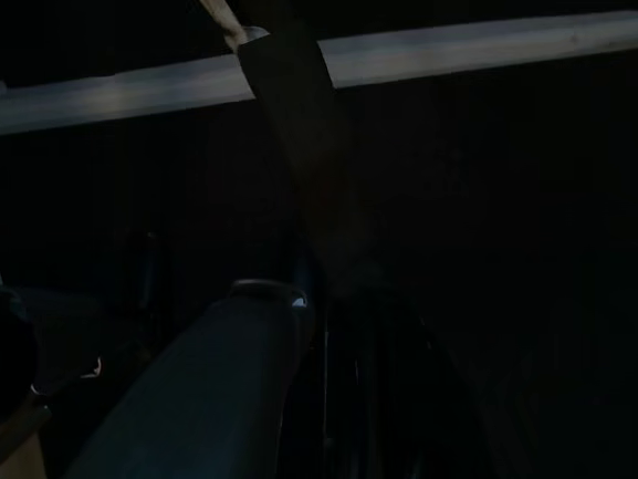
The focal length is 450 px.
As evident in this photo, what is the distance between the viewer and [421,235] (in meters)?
0.598

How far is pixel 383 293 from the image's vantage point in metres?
0.089

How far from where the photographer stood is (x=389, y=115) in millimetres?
584

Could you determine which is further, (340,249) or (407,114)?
(407,114)

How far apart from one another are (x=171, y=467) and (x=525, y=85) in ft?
2.049

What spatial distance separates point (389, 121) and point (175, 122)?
279 mm

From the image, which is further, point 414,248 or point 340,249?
point 414,248

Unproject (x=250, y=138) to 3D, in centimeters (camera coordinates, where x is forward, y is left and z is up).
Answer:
(57.9, 8.8, 13.0)

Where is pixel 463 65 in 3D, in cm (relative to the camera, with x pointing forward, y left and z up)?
(56.5, -18.5, 22.2)

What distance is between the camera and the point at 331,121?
9.5 centimetres

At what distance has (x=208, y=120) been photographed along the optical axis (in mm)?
578

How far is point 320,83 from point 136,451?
79mm

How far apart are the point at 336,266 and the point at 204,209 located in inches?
20.98

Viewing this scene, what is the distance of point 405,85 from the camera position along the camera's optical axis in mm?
578

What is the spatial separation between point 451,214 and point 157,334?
422 millimetres

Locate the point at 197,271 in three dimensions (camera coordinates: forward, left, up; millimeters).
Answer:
(608, 164, -43)

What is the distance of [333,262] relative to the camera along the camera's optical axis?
0.092 m

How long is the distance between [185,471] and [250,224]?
0.528 meters

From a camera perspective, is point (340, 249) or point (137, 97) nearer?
point (340, 249)

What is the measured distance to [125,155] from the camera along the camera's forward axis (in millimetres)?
594

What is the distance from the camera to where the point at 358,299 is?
0.294ft
